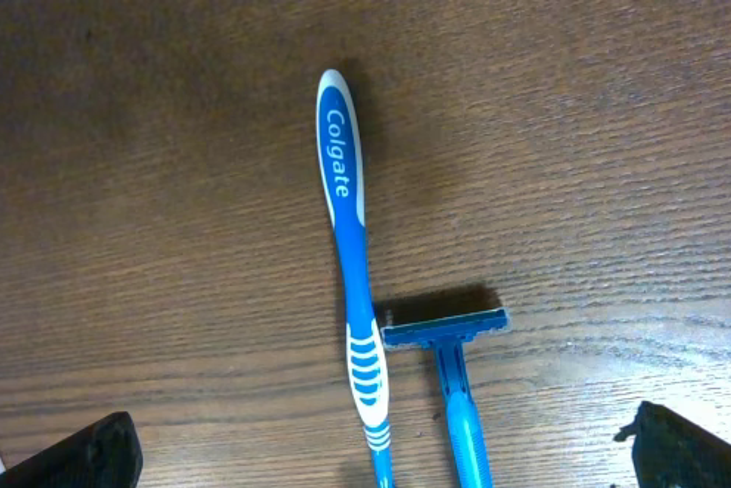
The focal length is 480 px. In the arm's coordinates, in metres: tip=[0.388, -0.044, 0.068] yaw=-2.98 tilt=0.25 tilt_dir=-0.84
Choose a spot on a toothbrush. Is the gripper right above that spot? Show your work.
Toothbrush: at (363, 341)
Going straight down, the gripper lands at: (395, 326)
Gap right in the picture: about -0.010 m
Gap up in the picture: about -0.005 m
Picture right, in the arm's axes = (cos(yaw), sin(yaw)) = (cos(-2.98), sin(-2.98)) = (-0.987, -0.161)
Picture up, in the arm's axes = (-sin(yaw), cos(yaw)) = (0.161, -0.987)
Move = gap right * picture right + gap up * picture up = -0.010 * (-0.987, -0.161) + (-0.005) * (0.161, -0.987) = (0.009, 0.007) m
New position = tip + move = (0.388, -0.044) + (0.009, 0.007) = (0.397, -0.037) m
Distance to move = sqrt(0.009^2 + 0.007^2) = 0.011 m
Lined up (within 0.02 m)? 0.011 < 0.02, so yes
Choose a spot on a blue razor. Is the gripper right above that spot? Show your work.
Blue razor: at (441, 333)
Going straight down, the gripper lands at: (395, 326)
Gap right in the picture: about 0.015 m
Gap up in the picture: about -0.001 m
Picture right, in the arm's axes = (cos(yaw), sin(yaw)) = (cos(-2.98), sin(-2.98)) = (-0.987, -0.161)
Picture up, in the arm's axes = (-sin(yaw), cos(yaw)) = (0.161, -0.987)
Move = gap right * picture right + gap up * picture up = 0.015 * (-0.987, -0.161) + (-0.001) * (0.161, -0.987) = (-0.015, -0.001) m
New position = tip + move = (0.388, -0.044) + (-0.015, -0.001) = (0.373, -0.045) m
Distance to move = sqrt((-0.015)^2 + (-0.001)^2) = 0.015 m
Lined up (within 0.02 m)? 0.015 < 0.02, so yes
